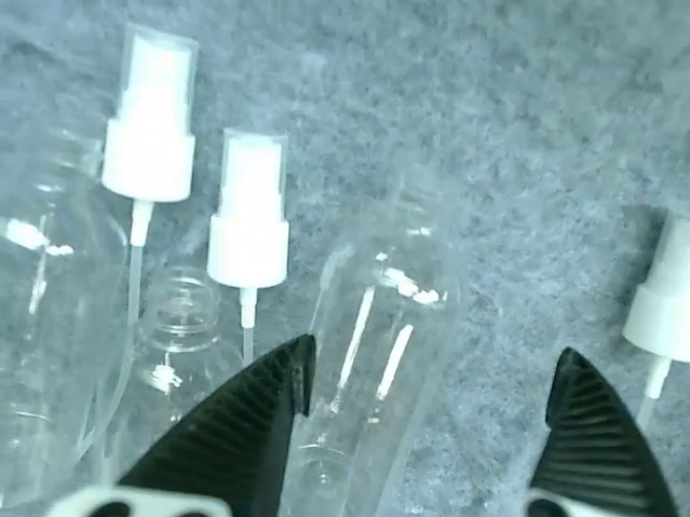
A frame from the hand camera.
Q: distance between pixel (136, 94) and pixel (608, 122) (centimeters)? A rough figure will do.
13 centimeters
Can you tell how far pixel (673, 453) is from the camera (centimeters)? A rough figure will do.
17 centimeters
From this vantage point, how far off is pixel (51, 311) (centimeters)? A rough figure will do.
16 centimeters
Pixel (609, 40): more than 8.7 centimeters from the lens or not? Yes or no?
yes
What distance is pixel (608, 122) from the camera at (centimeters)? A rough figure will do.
14 centimeters
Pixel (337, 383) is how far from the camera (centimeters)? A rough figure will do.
17 centimeters
